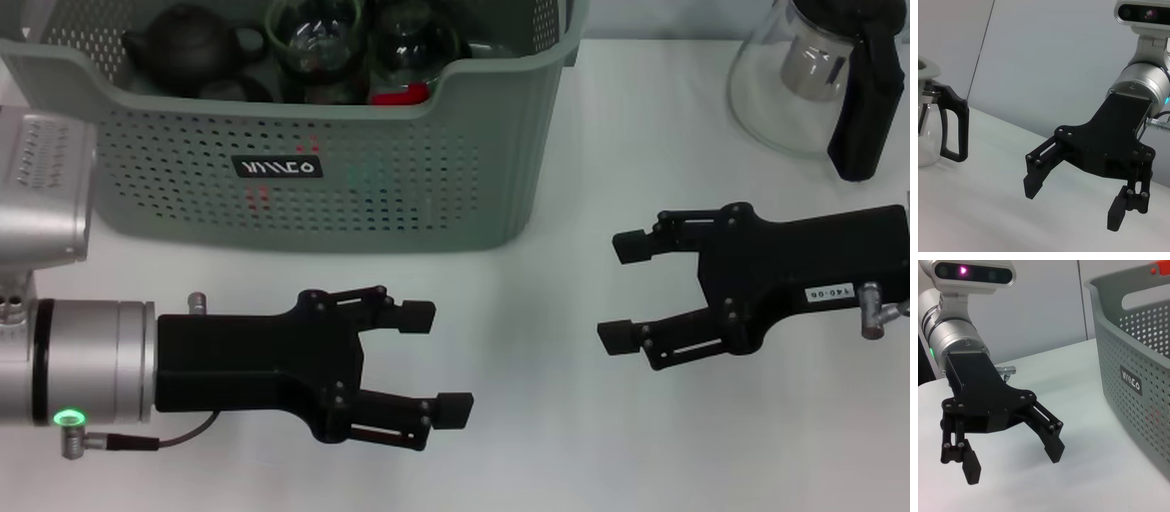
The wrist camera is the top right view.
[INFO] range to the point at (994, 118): 33.7 inches
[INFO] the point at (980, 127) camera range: 30.0 inches
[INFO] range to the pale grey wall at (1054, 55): 33.3 inches
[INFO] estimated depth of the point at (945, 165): 21.2 inches
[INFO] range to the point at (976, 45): 33.9 inches
